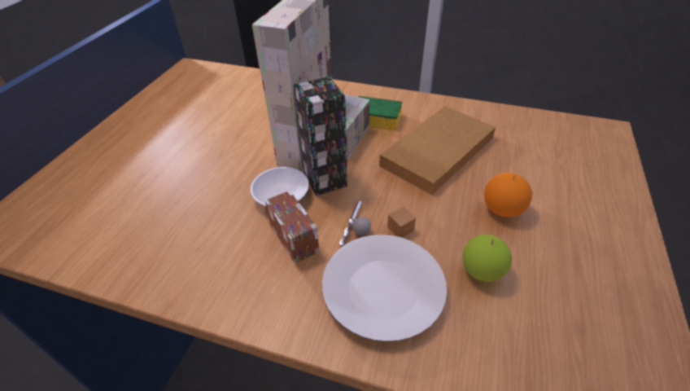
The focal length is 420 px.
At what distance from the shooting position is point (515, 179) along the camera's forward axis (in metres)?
0.706

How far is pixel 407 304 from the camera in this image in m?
0.617

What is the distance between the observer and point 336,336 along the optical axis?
587mm

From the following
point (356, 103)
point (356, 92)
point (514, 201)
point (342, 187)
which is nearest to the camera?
point (514, 201)

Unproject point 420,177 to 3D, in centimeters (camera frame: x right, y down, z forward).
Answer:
(14.1, -3.4, 78.2)

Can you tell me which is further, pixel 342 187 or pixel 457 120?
pixel 457 120

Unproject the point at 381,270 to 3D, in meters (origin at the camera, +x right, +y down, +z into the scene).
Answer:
(0.058, 0.119, 0.662)

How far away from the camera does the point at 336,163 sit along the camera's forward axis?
0.756m

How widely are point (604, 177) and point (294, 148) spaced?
607 mm

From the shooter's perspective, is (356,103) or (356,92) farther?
(356,92)

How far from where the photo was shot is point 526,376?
542 millimetres

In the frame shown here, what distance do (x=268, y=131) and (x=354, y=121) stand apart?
221 millimetres

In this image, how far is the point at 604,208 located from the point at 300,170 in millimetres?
568

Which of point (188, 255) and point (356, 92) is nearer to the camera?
point (188, 255)

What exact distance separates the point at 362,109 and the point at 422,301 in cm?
42.4

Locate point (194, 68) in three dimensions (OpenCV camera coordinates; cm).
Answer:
(-42.5, -35.8, 117.0)

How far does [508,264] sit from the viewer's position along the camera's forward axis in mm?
612

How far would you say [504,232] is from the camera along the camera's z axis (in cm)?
71.8

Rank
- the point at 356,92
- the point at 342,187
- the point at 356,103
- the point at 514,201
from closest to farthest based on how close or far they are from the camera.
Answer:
1. the point at 514,201
2. the point at 342,187
3. the point at 356,103
4. the point at 356,92

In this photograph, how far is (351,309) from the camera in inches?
23.98

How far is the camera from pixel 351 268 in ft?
2.169

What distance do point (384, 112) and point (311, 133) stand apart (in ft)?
0.939

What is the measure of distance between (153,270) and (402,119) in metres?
0.611
